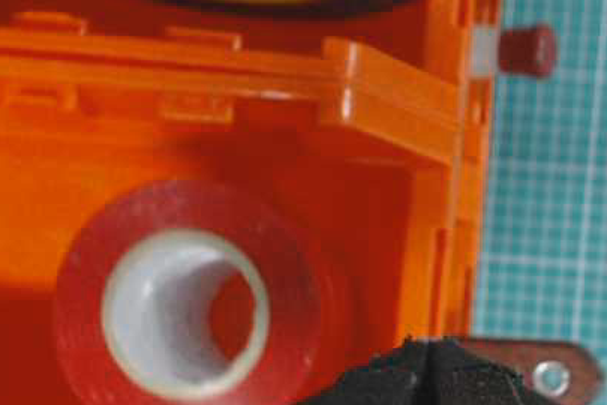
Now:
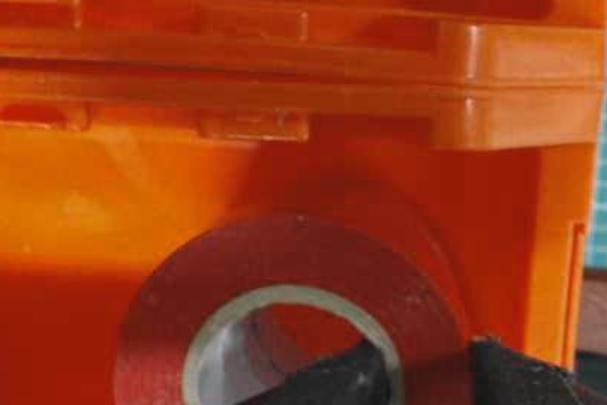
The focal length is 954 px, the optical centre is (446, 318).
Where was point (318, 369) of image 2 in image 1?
on the gripper
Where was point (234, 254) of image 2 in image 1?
[171, 191]
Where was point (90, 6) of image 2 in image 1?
[91, 25]
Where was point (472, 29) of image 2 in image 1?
[351, 45]
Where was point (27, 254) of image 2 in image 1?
[12, 271]
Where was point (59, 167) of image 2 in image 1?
[49, 202]
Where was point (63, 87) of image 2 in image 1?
[64, 71]
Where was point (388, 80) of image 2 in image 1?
[290, 74]
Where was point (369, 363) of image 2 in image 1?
on the gripper
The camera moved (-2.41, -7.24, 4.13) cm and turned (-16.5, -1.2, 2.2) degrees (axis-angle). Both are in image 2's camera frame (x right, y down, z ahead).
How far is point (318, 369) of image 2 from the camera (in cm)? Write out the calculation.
In image 1: it moves with the camera, so can't triangulate
Depth by eye: about 14.0 cm
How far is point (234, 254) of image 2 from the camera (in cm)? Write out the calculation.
In image 1: (171, 191)
Lens distortion: small
With the camera's turn undone = (171, 191) rotated by (16.5, 1.2, -2.2) degrees = (160, -95)
Shift in y = -95 - 254 = -349 px
Pixels from centre = -95 - 318 = -413 px
Depth = (focal length * move down - pixels from centre * move ahead) / shift = (954 * (-7.24) - (-413) * 4.13) / (-349) = (-6906.96 - (-1705.69)) / (-349) = -5201.27 / (-349) = 14.9 cm
